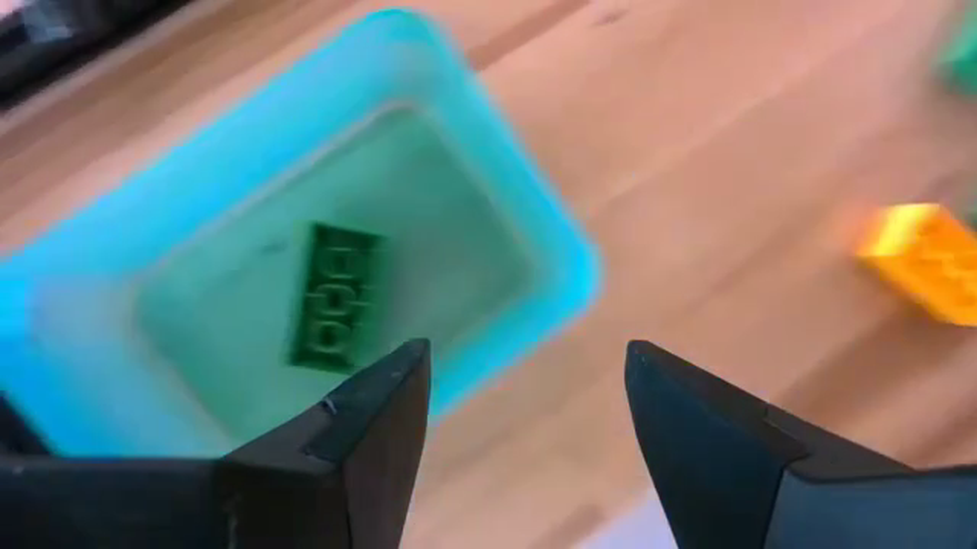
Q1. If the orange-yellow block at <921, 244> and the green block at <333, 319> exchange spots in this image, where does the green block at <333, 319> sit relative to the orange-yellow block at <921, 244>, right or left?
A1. Right.

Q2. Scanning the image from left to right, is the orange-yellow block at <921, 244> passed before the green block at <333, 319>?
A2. No.

